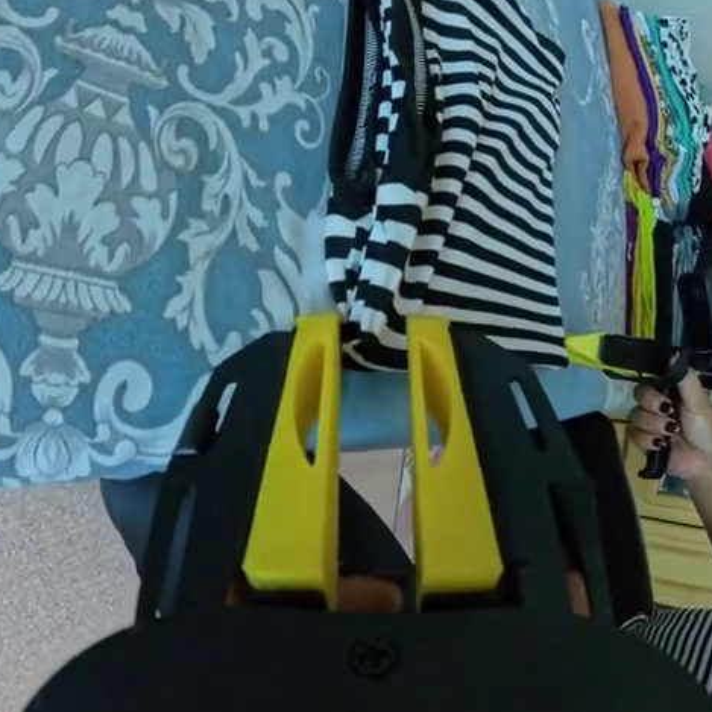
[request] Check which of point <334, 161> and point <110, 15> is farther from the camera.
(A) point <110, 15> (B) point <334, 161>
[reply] (B) point <334, 161>
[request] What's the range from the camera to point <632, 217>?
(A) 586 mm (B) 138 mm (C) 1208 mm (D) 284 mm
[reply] (C) 1208 mm
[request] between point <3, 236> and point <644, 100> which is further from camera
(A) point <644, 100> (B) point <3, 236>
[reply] (A) point <644, 100>
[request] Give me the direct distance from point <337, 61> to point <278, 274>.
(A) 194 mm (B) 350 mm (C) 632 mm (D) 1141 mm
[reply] (A) 194 mm
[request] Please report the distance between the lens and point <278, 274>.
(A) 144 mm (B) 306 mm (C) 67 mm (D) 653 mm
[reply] (B) 306 mm
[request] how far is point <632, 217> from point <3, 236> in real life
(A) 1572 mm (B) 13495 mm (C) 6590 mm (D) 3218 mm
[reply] (A) 1572 mm
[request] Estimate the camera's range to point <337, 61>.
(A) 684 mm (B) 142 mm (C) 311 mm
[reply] (C) 311 mm
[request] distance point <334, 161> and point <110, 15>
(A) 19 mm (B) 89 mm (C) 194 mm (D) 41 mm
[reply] (C) 194 mm
